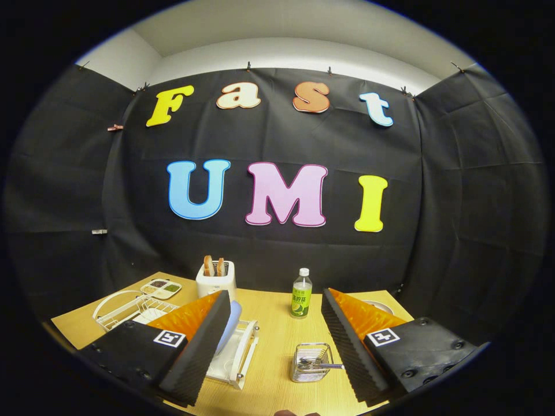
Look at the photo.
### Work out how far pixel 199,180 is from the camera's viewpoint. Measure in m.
It's roughly 0.786 m from the lens.

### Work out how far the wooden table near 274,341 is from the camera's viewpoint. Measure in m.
It's roughly 0.400 m from the lens.

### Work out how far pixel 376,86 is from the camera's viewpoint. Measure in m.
It's roughly 0.799 m from the lens.

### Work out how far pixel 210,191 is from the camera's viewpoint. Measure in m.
It's roughly 0.785 m from the lens.

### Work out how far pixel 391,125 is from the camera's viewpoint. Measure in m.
It's roughly 0.802 m from the lens.

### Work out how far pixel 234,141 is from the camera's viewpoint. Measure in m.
It's roughly 0.793 m from the lens.

